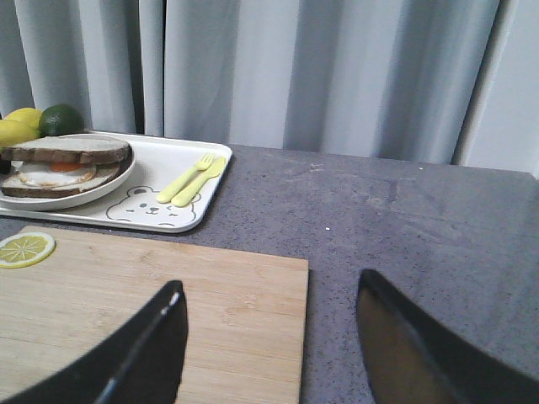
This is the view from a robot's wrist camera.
The lemon located at (23, 248): nearer than 33 centimetres to the end effector's fingertips? No
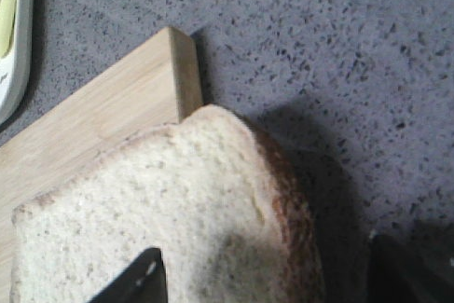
The white tray located at (2, 93): nearer than 20 centimetres to the end effector's fingertips? No
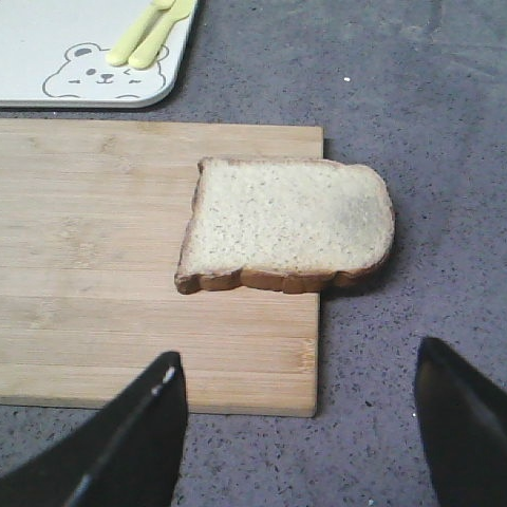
The bread located at (289, 226): nearer than 14 centimetres to the end effector's fingertips? No
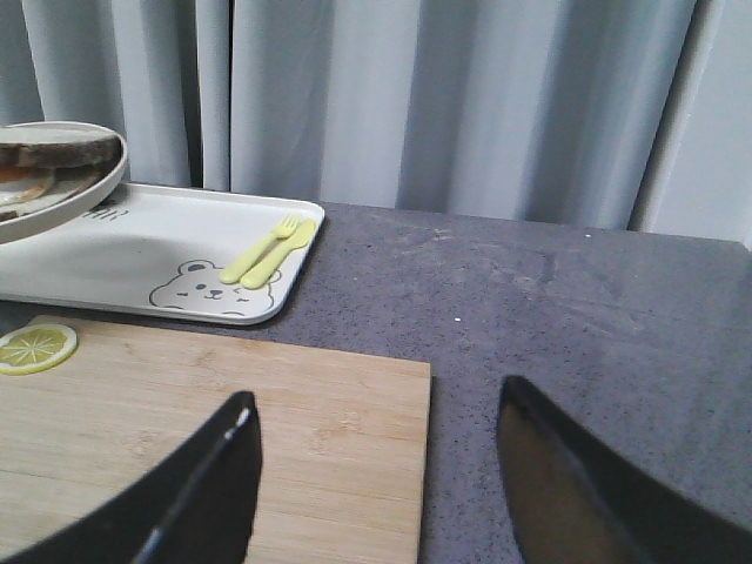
The lemon located at (32, 349): nearer than 55 centimetres to the end effector's fingertips? Yes
